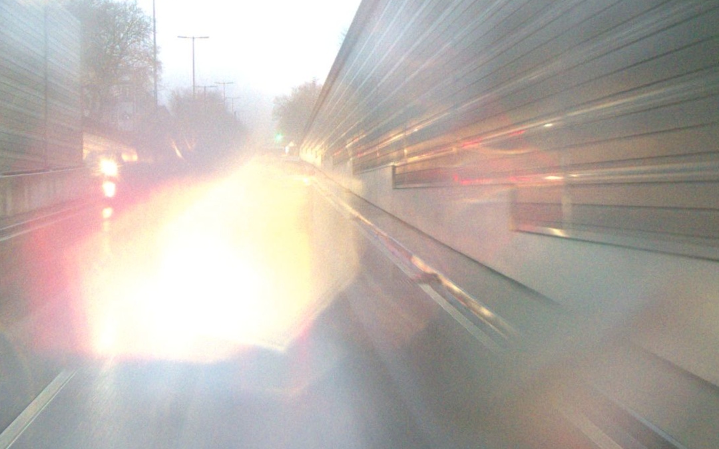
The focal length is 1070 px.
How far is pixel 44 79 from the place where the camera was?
84.1ft

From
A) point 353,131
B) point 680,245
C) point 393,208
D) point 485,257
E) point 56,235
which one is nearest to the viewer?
point 680,245

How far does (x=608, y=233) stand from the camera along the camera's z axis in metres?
9.04

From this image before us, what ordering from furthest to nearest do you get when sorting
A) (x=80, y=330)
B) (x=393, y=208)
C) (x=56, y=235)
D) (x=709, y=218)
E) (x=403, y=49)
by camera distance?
(x=56, y=235)
(x=393, y=208)
(x=403, y=49)
(x=80, y=330)
(x=709, y=218)

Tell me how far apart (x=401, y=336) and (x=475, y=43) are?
6.03 metres

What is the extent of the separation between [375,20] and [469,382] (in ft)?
71.9

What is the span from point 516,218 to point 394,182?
39.4ft

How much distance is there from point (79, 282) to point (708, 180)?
813 centimetres

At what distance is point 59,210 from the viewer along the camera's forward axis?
1011 inches

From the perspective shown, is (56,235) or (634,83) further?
(56,235)

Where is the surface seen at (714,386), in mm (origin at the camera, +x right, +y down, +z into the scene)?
(2171, 941, 6852)

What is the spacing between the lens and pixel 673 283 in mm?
7535

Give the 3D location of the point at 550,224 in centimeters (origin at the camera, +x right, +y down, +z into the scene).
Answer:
(190, -1, 1094)

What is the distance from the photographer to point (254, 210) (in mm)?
24597

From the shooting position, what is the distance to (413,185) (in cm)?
2156

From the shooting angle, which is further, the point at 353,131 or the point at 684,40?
the point at 353,131

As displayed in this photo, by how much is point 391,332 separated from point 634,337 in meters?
2.25

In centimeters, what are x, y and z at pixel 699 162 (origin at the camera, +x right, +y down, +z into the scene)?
(216, -38, 702)

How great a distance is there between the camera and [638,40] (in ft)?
26.6

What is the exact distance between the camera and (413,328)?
32.4 feet

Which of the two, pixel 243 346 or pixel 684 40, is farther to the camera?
pixel 243 346

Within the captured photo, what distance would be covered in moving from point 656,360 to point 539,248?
355cm

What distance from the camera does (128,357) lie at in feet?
26.7
